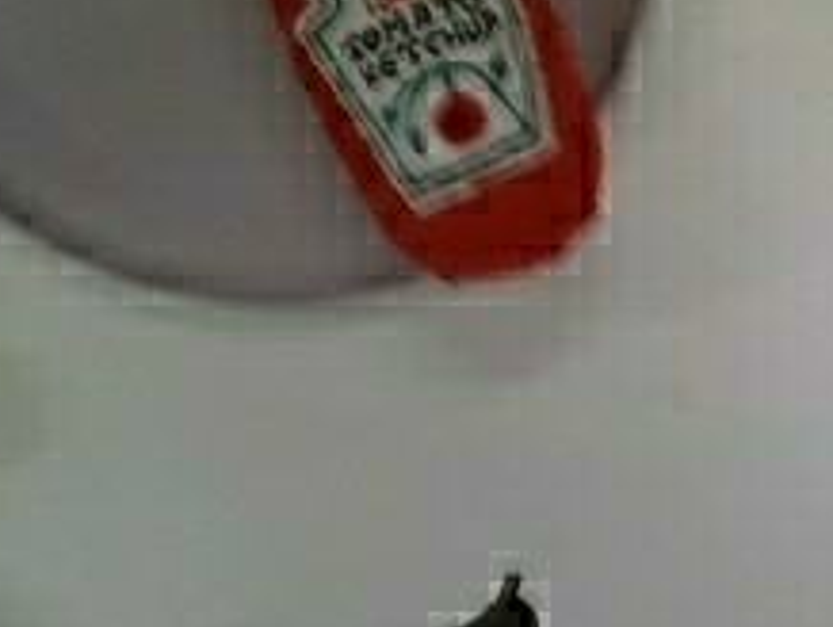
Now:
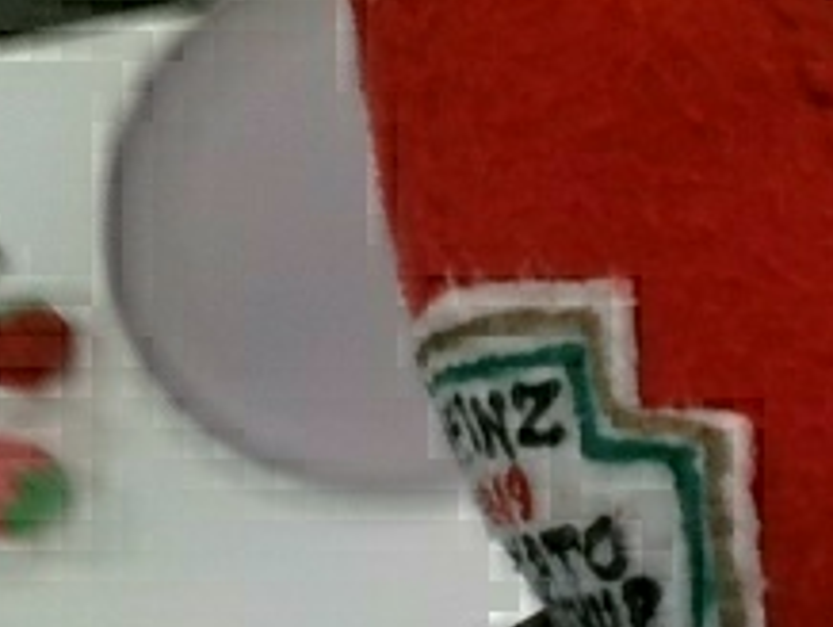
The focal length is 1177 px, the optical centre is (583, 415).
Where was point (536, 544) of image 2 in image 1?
moved
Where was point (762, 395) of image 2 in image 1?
moved
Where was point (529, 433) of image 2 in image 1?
moved
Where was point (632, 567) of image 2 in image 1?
moved
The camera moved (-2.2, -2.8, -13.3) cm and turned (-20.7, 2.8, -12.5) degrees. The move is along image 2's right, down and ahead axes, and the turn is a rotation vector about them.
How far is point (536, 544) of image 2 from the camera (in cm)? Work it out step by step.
Match in image 1: it moved, so can't triangulate
Depth by eye ≈ 13.1 cm
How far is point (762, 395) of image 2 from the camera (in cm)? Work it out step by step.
Match in image 1: it moved, so can't triangulate
Depth by eye ≈ 12.3 cm
